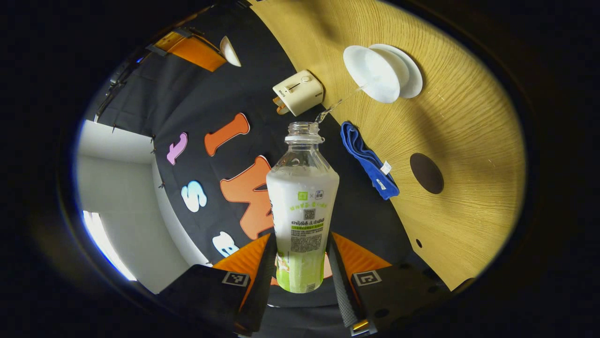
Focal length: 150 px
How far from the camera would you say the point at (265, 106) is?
67.1 centimetres.
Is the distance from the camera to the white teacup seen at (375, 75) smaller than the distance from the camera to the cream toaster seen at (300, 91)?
Yes.
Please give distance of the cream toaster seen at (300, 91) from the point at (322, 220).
49.0 centimetres.
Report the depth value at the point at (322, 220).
10.5 centimetres.
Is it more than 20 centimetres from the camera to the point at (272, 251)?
No.
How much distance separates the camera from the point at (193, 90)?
59.3 centimetres.
